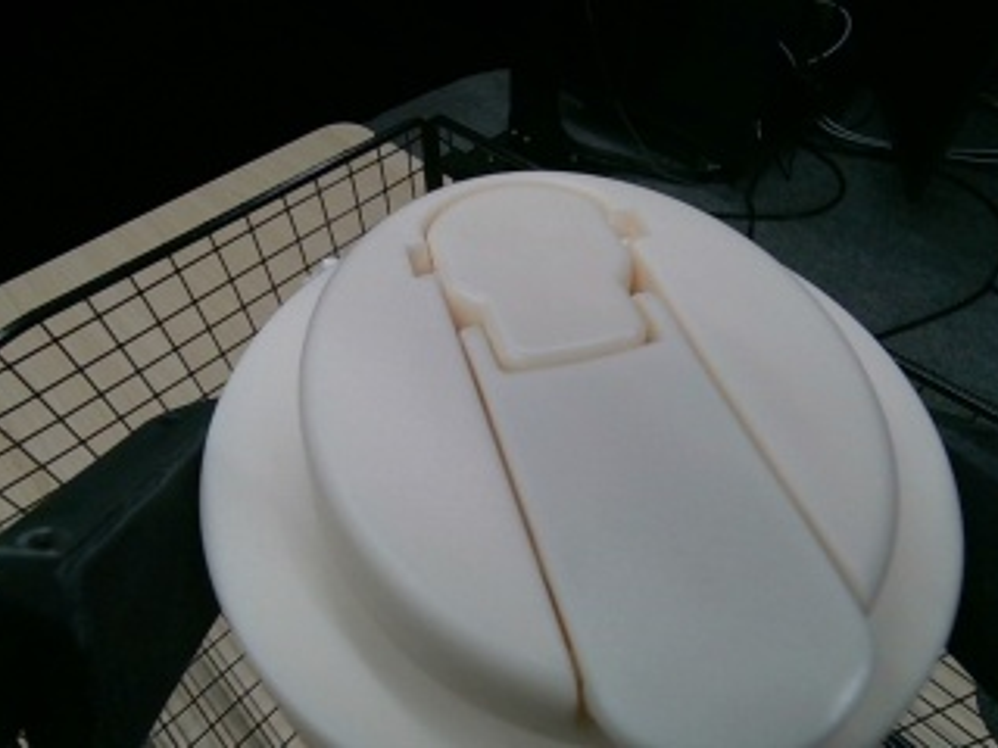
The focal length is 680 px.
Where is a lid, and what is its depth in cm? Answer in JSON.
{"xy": [597, 428], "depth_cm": 6.5}
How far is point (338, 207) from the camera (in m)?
0.47
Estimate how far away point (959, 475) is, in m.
0.07
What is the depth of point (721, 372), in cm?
7.0
